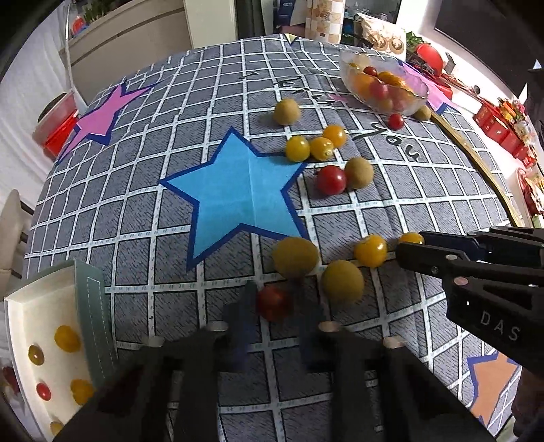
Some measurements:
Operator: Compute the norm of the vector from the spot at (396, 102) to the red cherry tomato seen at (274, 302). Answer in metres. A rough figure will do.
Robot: 0.24 m.
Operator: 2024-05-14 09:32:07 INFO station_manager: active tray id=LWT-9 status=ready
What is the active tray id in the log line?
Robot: LWT-9
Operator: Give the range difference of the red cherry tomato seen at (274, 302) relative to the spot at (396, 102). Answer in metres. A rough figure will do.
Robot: -0.06 m.
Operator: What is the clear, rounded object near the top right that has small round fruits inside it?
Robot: A transparent bowl
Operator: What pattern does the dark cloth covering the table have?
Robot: A grid of light lines
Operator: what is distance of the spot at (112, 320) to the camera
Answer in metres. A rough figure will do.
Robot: 0.11 m.
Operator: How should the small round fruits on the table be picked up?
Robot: Grip them gently so they don't get squashed or roll away.
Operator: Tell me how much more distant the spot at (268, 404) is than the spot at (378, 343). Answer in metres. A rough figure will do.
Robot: 0.03 m.
